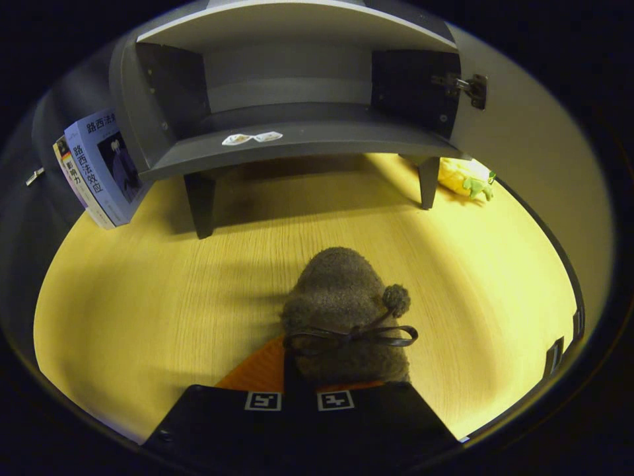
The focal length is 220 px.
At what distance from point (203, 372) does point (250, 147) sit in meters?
0.228

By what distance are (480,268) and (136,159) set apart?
40.8 centimetres

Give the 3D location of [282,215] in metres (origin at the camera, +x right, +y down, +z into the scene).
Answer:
(-0.045, -0.034, 0.288)

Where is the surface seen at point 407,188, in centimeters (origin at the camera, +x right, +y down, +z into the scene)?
(16.1, -10.1, 35.1)

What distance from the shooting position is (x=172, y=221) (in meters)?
0.283

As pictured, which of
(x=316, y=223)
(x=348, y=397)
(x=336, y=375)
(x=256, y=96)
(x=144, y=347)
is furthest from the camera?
(x=256, y=96)

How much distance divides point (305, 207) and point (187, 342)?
243mm

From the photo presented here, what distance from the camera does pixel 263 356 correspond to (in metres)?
0.112

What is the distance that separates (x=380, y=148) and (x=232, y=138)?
0.146 m

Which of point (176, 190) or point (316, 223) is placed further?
point (176, 190)

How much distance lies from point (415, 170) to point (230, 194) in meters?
0.367

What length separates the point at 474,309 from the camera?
179 millimetres

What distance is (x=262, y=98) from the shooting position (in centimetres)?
35.0

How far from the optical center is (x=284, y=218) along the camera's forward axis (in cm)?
28.4

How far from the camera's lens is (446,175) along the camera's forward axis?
327 mm

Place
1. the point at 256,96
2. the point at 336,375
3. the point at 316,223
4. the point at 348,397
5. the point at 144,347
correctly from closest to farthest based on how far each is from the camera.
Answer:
the point at 348,397
the point at 336,375
the point at 144,347
the point at 316,223
the point at 256,96

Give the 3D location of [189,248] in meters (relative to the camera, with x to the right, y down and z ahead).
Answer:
(-0.162, 0.015, 0.241)

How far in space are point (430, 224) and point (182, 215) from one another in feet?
1.226

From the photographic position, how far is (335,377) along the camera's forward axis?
0.300ft

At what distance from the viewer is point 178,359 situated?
138mm

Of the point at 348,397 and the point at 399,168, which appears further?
the point at 399,168

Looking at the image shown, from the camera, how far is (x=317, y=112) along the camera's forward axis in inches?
10.93

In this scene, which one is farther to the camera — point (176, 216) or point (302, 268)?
point (176, 216)
